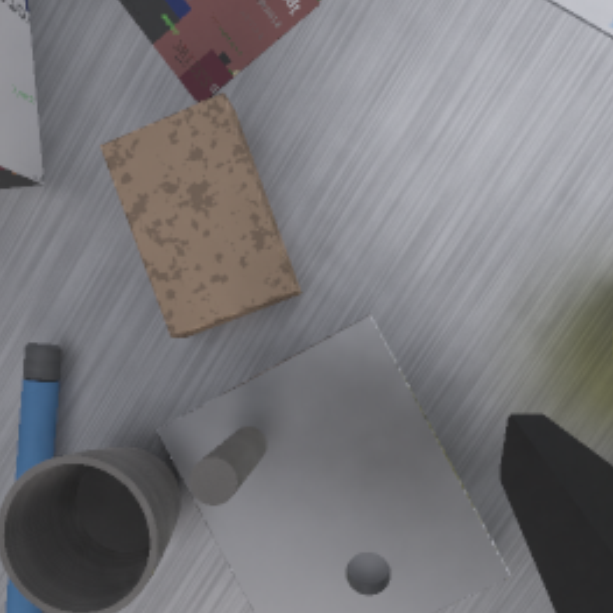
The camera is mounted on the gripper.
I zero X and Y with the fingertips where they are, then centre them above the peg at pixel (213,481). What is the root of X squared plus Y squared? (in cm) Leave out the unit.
2.1
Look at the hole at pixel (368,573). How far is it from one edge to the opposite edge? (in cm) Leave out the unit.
1.4
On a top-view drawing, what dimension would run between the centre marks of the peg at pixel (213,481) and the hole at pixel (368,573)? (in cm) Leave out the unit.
5.7
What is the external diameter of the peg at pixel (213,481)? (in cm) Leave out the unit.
1.2
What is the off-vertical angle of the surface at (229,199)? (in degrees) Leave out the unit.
90
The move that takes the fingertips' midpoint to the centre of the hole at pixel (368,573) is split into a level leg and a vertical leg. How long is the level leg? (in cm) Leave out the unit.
6.5
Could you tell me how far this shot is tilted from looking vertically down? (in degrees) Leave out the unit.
5
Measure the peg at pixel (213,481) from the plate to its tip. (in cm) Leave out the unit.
5.6
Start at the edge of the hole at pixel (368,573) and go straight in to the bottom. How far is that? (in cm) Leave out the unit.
0.9
